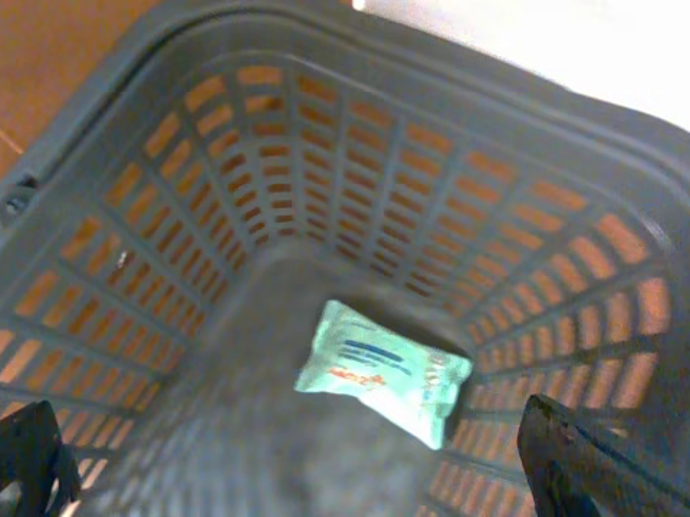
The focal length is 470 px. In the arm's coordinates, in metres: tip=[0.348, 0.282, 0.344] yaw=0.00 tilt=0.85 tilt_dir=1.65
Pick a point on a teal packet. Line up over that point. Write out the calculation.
Teal packet: at (370, 365)
Where the gripper would land: (325, 443)
Offset right in the image ≈ 0.039 m
Offset up in the image ≈ 0.062 m
Image right, in the arm's axes = (cos(yaw), sin(yaw)) = (cos(0.00), sin(0.00)) = (1.000, 0.000)
Image up, in the arm's axes = (-sin(yaw), cos(yaw)) = (0.000, 1.000)
Move = offset right · image right + offset up · image up = 0.039 · (1.000, 0.000) + 0.062 · (0.000, 1.000) = (0.039, 0.062) m
Target = tip + move = (0.348, 0.282) + (0.039, 0.062) = (0.387, 0.344) m
Length of the move = √(0.039² + 0.062²) = 0.073 m
Lined up before moving (within 0.02 m)? 0.073 ≥ 0.02, so no
